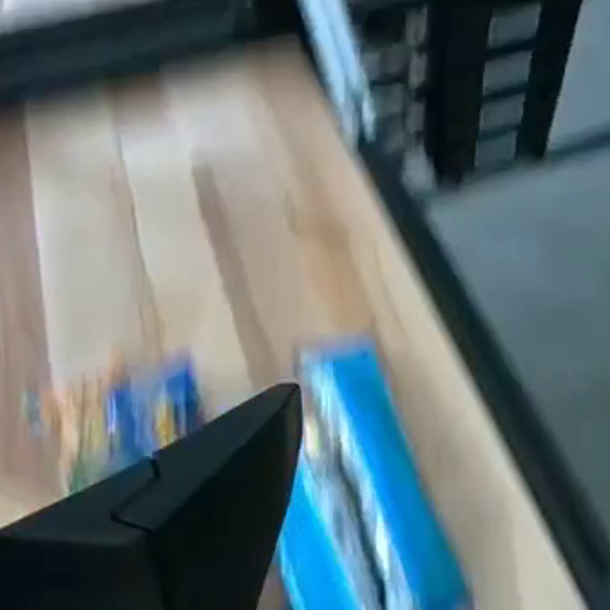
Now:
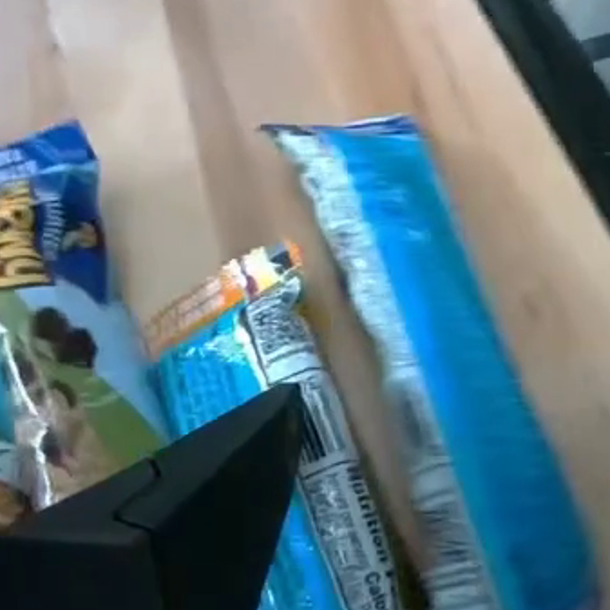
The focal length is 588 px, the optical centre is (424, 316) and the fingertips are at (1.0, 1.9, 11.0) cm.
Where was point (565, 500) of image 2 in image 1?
[450, 553]
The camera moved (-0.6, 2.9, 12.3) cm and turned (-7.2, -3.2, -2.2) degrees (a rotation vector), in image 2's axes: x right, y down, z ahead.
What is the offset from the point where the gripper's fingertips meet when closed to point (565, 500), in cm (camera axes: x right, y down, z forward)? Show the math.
In image 1: (450, 553)
Lens distortion: small
Without the rotation = (450, 553) rotated by (7.2, 3.2, 2.2) degrees = (474, 473)
Parallax in x = 474 - 565 = -91 px
Pixels from centre = 474 - 424 = 50 px
Depth = (focal length * move right - pixels from centre * move ahead) / parallax = (588 * (-0.6) - 50 * 12.3) / (-91) = (-352.8 - 615) / (-91) = -967.8 / (-91) = 10.6 cm
Right of the camera = (x - centre x) * depth / focal length = (565 - 424) * 10.6 / 588 = 2.5 cm
Down from the camera = (y - centre y) * depth / focal length = (500 - 316) * 10.6 / 588 = 3.3 cm
Offset = (right, down, depth) - fingertips = (2.5, 3.3, 10.6) - (1.0, 1.9, 11.0) = (1.5, 1.4, -0.4) cm
Would closing now pinch that exact spot? maybe
